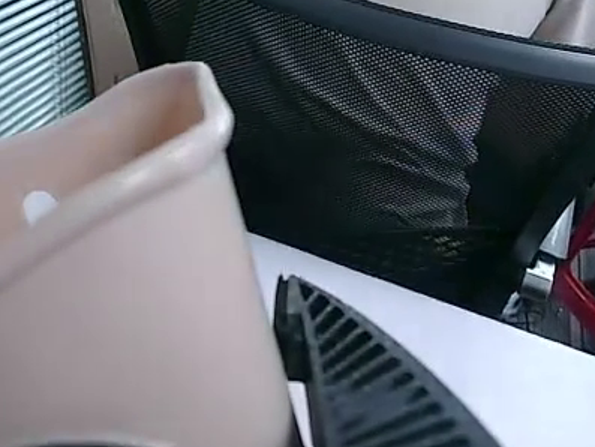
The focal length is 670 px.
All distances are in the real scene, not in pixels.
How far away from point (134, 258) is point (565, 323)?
155.9cm

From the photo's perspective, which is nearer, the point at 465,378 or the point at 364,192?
the point at 465,378

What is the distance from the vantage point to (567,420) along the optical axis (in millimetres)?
411

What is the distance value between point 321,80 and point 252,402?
0.51m

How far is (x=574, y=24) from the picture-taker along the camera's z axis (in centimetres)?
68.3

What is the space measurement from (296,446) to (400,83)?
1.617ft

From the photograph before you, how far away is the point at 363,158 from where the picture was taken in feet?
2.09

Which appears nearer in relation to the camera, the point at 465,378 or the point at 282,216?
the point at 465,378

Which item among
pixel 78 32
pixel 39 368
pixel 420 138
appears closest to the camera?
pixel 39 368

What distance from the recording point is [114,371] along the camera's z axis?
0.09m

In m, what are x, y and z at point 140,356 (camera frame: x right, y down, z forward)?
(-0.021, 0.017, 0.089)

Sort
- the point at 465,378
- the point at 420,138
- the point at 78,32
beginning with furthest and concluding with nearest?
the point at 78,32
the point at 420,138
the point at 465,378

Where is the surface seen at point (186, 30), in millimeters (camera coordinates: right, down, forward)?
(-104, -181, 625)

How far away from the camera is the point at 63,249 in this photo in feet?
0.27

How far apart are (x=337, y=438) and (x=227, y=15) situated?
547 millimetres

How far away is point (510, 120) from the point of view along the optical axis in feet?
1.81

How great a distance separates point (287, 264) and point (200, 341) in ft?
1.23

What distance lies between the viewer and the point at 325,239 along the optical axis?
2.348 ft

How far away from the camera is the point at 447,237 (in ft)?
2.28

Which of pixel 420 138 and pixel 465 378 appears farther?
pixel 420 138

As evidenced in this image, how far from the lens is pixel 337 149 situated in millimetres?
638

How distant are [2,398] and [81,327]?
0.01m

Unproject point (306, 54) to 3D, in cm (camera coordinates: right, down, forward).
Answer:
(0.8, -14.7, 58.2)
